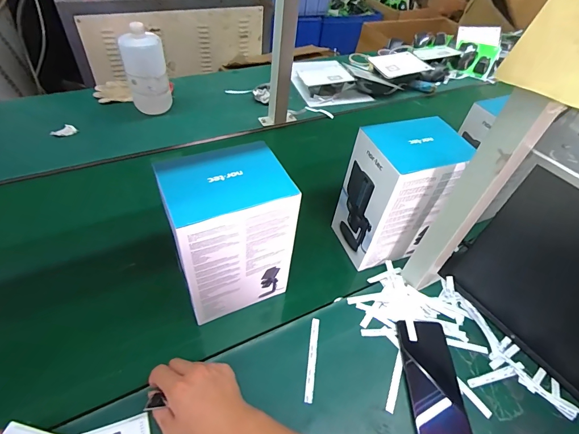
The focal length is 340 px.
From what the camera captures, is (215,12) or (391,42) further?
(215,12)

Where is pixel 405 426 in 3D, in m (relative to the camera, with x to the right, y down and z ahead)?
(0.155, 0.280, 0.450)

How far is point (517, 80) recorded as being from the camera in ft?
1.002

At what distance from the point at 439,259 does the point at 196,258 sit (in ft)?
1.215

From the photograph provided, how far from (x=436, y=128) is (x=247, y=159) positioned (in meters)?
0.311

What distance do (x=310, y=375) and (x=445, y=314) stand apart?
0.827 feet

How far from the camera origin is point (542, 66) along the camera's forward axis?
0.961 feet

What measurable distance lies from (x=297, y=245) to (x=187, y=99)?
23.53 inches

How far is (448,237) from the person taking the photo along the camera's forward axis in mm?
482

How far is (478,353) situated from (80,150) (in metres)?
1.006

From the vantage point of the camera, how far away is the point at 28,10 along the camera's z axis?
1.551 metres

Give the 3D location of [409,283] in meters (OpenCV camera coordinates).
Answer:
(0.208, 0.114, 0.583)

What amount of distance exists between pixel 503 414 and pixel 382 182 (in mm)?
365

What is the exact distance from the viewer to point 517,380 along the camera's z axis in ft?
1.652

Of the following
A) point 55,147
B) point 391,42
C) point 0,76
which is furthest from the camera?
point 0,76

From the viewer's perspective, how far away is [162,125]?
945 mm

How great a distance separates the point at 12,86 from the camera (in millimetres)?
1892

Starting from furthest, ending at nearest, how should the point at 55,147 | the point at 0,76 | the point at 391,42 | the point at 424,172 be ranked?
the point at 0,76, the point at 391,42, the point at 55,147, the point at 424,172

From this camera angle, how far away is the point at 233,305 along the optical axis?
20.70 inches

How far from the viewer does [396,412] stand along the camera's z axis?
46.0 centimetres

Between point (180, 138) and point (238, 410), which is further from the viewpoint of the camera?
point (180, 138)

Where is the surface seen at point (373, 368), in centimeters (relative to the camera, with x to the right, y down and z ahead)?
(12.4, 22.4, 50.0)

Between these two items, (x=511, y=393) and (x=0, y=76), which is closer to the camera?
(x=511, y=393)
